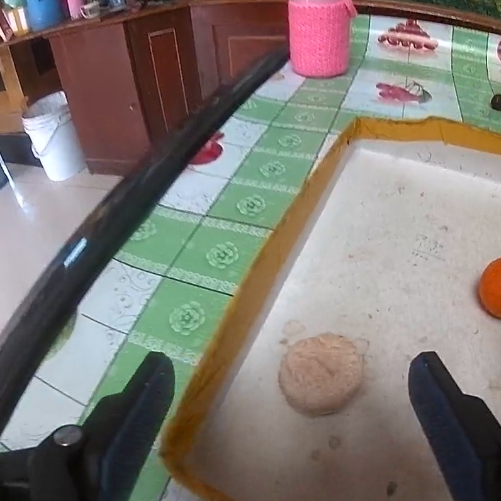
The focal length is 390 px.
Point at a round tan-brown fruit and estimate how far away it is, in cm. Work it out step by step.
Location: (321, 370)
Endpoints: (279, 386), (363, 364)
Size in the image = √((363 − 279)² + (386 − 364)²) = 87 px
Real size ≈ 3.6 cm
Depth = focal length × real size ÷ size in the image = 390 × 3.6 ÷ 87 = 16.1 cm
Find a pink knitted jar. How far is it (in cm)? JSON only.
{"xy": [318, 26], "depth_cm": 39.8}
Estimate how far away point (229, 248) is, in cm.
24.5
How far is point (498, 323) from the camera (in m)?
0.196
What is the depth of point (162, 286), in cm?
22.3
